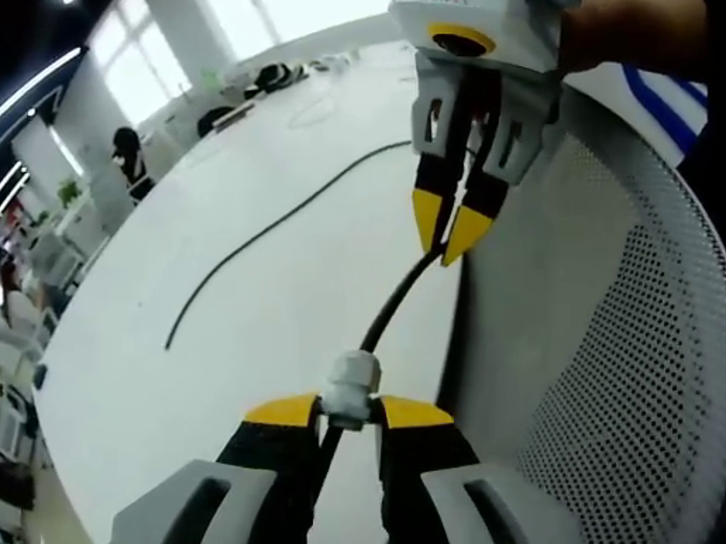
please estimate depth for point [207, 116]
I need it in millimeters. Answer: About 1256 millimeters.
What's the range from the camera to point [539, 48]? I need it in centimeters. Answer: About 7.5 centimeters.
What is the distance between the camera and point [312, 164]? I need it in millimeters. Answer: About 615 millimeters.
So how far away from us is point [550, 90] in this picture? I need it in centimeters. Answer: About 10.3 centimeters.
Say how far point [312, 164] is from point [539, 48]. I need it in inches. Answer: About 23.2 inches.
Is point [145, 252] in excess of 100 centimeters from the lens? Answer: Nope.
